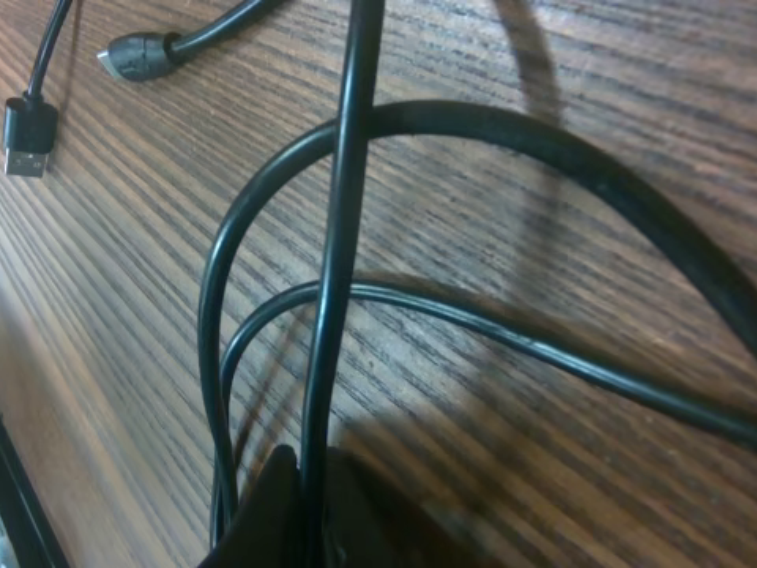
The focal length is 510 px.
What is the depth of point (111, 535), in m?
0.194
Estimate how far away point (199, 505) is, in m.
0.139
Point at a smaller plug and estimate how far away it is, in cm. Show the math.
Position in the image: (137, 60)
Edges: (138, 33), (138, 81)
Apparent span = 81 - 33 = 48 px
True span ≈ 1.0 cm
Depth = focal length × true span / apparent span = 510 × 1.0 / 48 = 10.6 cm
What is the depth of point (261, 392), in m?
0.112
